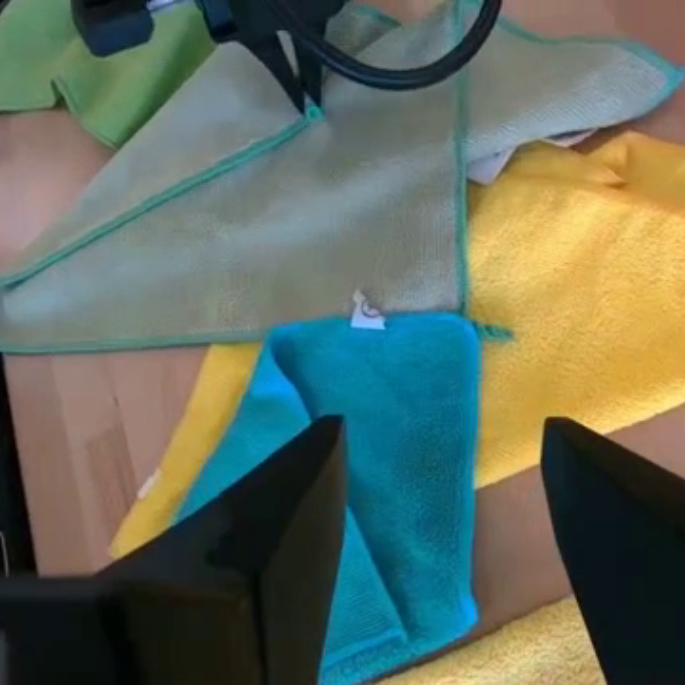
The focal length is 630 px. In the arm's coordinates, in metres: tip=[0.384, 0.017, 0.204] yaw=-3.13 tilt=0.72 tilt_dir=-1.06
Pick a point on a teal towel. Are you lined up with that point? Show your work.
Teal towel: pixel (391, 377)
Spot straight below the gripper: (588, 479)
Gap right in the picture ≈ -0.095 m
Gap up in the picture ≈ 0.053 m
Picture right, in the arm's axes = (cos(yaw), sin(yaw)) = (cos(-3.13), sin(-3.13)) = (-1.000, -0.012)
Picture up, in the arm's axes = (-sin(yaw), cos(yaw)) = (0.012, -1.000)
Move = gap right × picture right + gap up × picture up = -0.095 × (-1.000, -0.012) + 0.053 × (0.012, -1.000) = (0.096, -0.052) m
Target = tip + move = (0.384, 0.017) + (0.096, -0.052) = (0.480, -0.035) m
Length of the move = √(0.096² + (-0.052)²) = 0.109 m
Lined up (within 0.02 m)? 0.109 ≥ 0.02, so no
